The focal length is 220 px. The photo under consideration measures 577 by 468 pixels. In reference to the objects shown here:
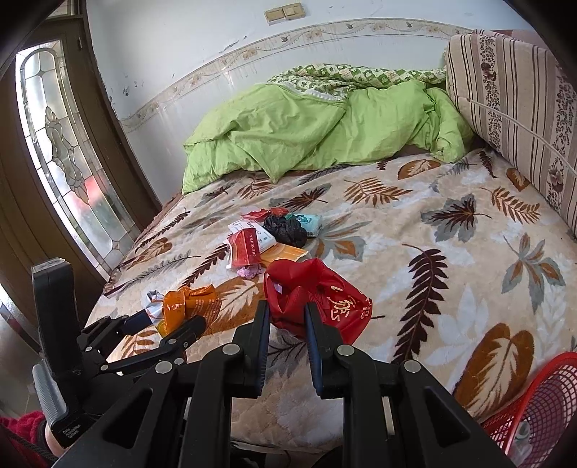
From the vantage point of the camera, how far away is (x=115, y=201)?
2.878 ft

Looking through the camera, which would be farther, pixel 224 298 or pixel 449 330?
pixel 224 298

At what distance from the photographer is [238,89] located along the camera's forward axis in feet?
2.665

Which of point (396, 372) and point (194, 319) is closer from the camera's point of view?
point (396, 372)

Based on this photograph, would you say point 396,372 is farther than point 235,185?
No

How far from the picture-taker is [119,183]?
898 millimetres

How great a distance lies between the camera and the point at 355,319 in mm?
124

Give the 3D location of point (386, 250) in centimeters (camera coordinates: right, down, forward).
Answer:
(15.8, 0.2, 31.7)

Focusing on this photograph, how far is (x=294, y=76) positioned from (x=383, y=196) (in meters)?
0.646

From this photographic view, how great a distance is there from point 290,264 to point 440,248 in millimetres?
275

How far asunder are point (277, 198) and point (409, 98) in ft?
1.783

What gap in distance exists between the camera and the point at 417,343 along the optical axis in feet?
0.622

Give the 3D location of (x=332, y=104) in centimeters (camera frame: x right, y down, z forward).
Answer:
(15.2, -45.9, 58.5)

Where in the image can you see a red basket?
(541, 403)

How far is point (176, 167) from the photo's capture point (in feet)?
3.605

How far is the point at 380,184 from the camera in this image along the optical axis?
0.482 m

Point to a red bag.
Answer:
(317, 299)

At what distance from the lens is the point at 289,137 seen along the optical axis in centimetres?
60.7

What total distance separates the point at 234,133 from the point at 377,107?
47.2 centimetres
